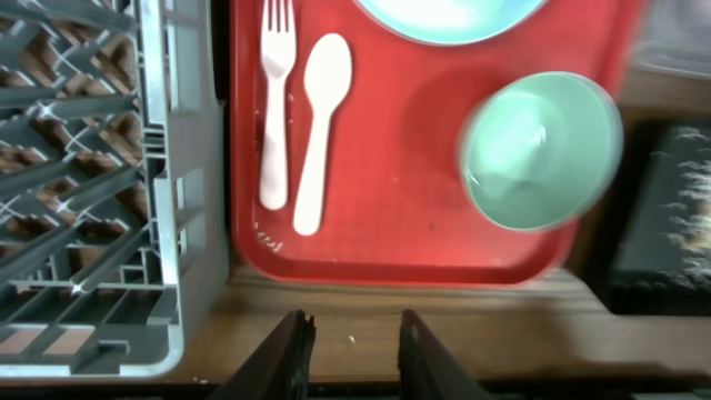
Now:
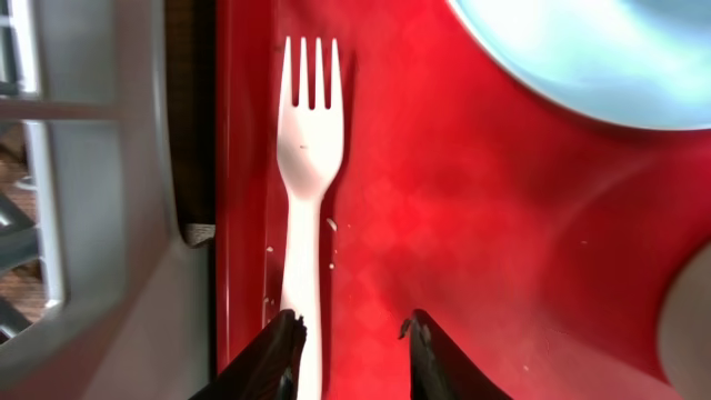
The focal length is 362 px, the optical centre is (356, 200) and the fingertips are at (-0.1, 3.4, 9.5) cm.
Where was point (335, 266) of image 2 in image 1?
[293, 121]
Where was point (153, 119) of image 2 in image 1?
[206, 22]
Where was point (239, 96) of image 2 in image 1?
[241, 23]
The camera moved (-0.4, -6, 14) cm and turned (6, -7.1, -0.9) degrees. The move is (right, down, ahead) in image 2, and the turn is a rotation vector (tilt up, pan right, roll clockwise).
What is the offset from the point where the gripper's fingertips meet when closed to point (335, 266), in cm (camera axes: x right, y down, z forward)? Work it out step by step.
Same point in image 1: (293, 121)
Lens distortion: small
Without the rotation = (293, 121) rotated by (-6, 7.1, 0.9) degrees = (340, 160)
Shift in y = 160 − 266 = -106 px
Pixels from centre = 160 − 200 = -40 px
Depth = (focal length × move down − pixels from centre × move ahead) / shift = (362 × (-6) − (-40) × 14) / (-106) = (-2172 − (-560)) / (-106) = -1612 / (-106) = 15.2 cm
Right of the camera = (x − centre x) × depth / focal length = (335 − 356) × 15.2 / 362 = -0.9 cm
Down from the camera = (y − centre y) × depth / focal length = (266 − 200) × 15.2 / 362 = 2.8 cm
From the fingertips = (right, down, depth) − fingertips = (-0.9, 2.8, 15.2) − (-0.1, 3.4, 9.5) = (-0.8, -0.6, 5.7) cm
If I closed now, would that point be between the fingertips? no
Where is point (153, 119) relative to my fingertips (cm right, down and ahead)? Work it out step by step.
Same point in image 1: (206, 22)
Lens distortion: small
Without the rotation = (206, 22) rotated by (-6, 7.1, 0.9) degrees = (264, 71)
Shift in x = 264 − 153 = 111 px
Pixels from centre = 264 − 356 = -92 px
Depth = (focal length × move right − pixels from centre × move ahead) / shift = (362 × (-0.4) − (-92) × 14) / 111 = (-144.8 − (-1288)) / 111 = 1143.2 / 111 = 10.3 cm
Right of the camera = (x − centre x) × depth / focal length = (153 − 356) × 10.3 / 362 = -5.8 cm
Down from the camera = (y − centre y) × depth / focal length = (119 − 200) × 10.3 / 362 = -2.3 cm
From the fingertips = (right, down, depth) − fingertips = (-5.8, -2.3, 10.3) − (-0.1, 3.4, 9.5) = (-5.7, -5.7, 0.8) cm
If I closed now, would that point be between the fingertips? no
